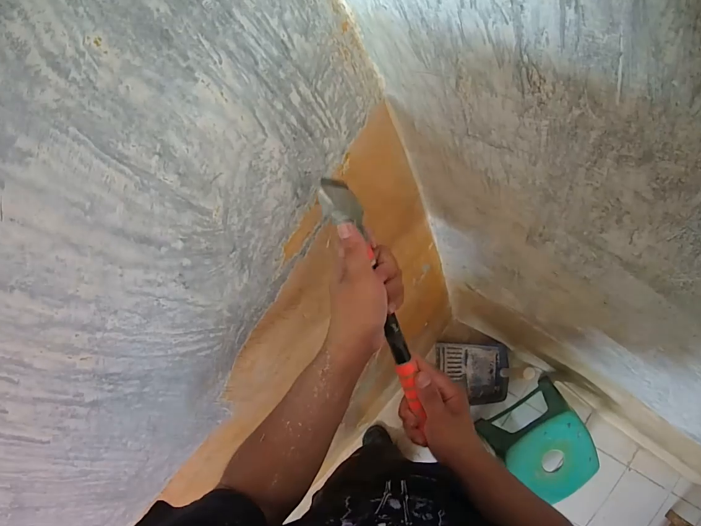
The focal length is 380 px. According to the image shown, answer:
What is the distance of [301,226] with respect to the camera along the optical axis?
388 millimetres

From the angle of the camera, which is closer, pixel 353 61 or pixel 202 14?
pixel 202 14

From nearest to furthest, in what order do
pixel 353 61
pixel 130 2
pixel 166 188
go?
pixel 130 2 < pixel 166 188 < pixel 353 61

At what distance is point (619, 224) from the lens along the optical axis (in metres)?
0.282

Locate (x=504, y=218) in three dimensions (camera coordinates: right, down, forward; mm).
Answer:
(197, -55, 455)

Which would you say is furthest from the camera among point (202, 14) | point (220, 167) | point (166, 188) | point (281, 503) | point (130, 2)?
point (281, 503)

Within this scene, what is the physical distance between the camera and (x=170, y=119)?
8.29 inches

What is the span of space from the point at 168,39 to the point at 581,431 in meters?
1.129

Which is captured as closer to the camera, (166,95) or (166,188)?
(166,95)

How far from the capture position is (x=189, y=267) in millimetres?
295

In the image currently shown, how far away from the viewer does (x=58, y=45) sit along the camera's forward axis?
4.98 inches

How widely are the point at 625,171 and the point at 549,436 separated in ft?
2.792

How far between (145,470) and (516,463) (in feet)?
2.877

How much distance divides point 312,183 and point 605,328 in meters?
0.520

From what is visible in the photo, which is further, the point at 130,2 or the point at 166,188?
the point at 166,188

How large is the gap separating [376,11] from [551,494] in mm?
1169

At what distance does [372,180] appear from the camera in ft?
1.471

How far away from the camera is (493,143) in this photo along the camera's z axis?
1.066 ft

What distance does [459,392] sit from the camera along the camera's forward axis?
40.4cm

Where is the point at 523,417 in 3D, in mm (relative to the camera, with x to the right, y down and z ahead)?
(664, 583, 1254)

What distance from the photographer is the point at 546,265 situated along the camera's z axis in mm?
482

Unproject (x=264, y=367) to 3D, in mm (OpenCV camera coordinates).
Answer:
(-115, 143, 495)

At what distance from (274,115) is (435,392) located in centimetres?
32.4
